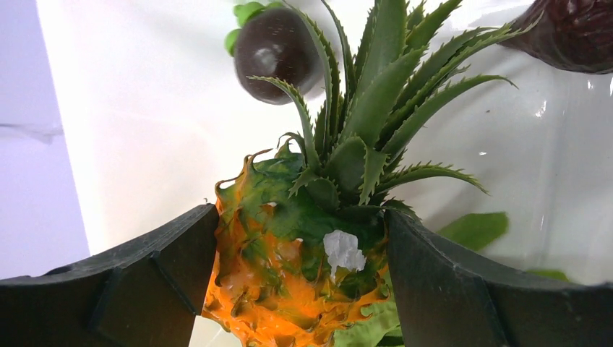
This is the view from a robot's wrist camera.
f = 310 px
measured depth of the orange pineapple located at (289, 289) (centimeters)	11.3
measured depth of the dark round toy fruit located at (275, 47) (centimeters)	17.9
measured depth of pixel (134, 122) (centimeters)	22.2
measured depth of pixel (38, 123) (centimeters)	31.8
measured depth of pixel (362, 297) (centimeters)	12.1
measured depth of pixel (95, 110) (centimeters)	20.4
